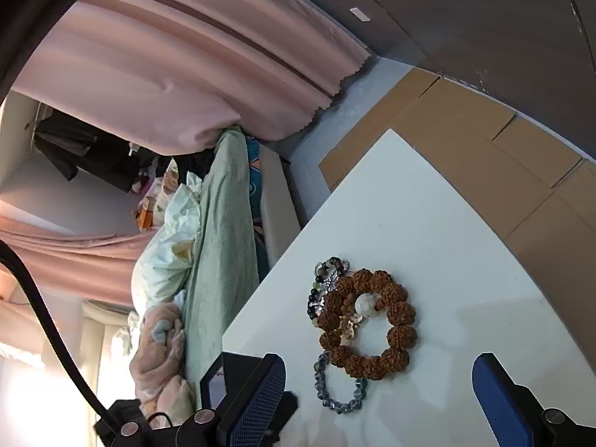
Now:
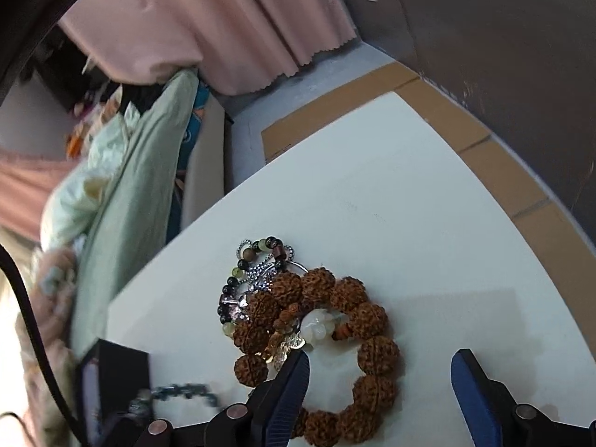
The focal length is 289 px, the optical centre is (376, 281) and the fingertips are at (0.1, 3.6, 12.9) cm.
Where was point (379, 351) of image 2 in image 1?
[396, 309]
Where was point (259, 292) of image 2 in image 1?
[329, 292]
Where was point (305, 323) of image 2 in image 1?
[357, 304]
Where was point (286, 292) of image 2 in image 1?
[343, 288]
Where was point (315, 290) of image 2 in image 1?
[360, 283]
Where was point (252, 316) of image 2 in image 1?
[326, 307]
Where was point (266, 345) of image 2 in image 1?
[339, 325]
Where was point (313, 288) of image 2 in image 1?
[358, 281]
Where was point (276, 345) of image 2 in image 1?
[345, 323]
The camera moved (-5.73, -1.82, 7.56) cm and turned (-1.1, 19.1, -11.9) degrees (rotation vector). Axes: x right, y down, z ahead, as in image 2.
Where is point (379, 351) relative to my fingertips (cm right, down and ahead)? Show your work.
Same point in image 1: (396, 309)
Lens distortion: small
Without the rotation = (396, 309) rotated by (1.1, -19.1, 11.9) degrees = (293, 298)
Parallax in x = 293 - 379 = -86 px
Pixels from centre = 293 - 376 = -83 px
Depth = (focal length × move right - pixels from centre × move ahead) / parallax = (289 × (-5.73) - (-83) × 7.56) / (-86) = (-1655.97 - (-627.48)) / (-86) = -1028.49 / (-86) = 12.0 cm
Right of the camera = (x - centre x) × depth / focal length = (379 - 376) × 12.0 / 289 = 0.1 cm
Down from the camera = (y - centre y) × depth / focal length = (351 - 281) × 12.0 / 289 = 2.9 cm
From the fingertips = (right, down, depth) - fingertips = (0.1, 2.9, 12.0) - (0.1, 3.6, 12.9) = (0.0, -0.7, -0.9) cm
If I closed now, would that point be between the fingertips? yes
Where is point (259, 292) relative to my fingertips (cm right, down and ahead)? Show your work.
Same point in image 1: (329, 292)
Lens distortion: too large to triangulate
Depth ≈ 14.5 cm
Right of the camera ≈ -6.3 cm
Down from the camera ≈ 0.6 cm
From the fingertips = (right, down, depth) - fingertips = (-6.3, 0.6, 14.5) - (0.1, 3.6, 12.9) = (-6.4, -3.0, 1.6) cm
If I closed now, would that point be between the fingertips? no
